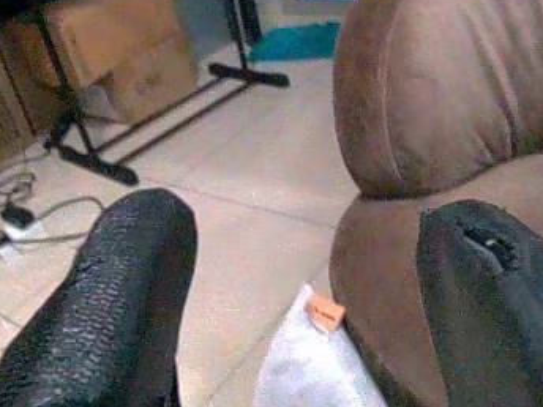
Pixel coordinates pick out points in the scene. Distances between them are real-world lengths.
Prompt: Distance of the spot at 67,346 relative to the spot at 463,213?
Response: about 6.1 centimeters

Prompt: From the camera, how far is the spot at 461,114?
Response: about 84.0 centimeters

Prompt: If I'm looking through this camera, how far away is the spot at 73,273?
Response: about 7.4 centimeters

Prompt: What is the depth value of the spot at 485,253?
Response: about 7.9 centimeters

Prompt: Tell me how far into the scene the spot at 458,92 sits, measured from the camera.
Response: about 83.0 centimeters

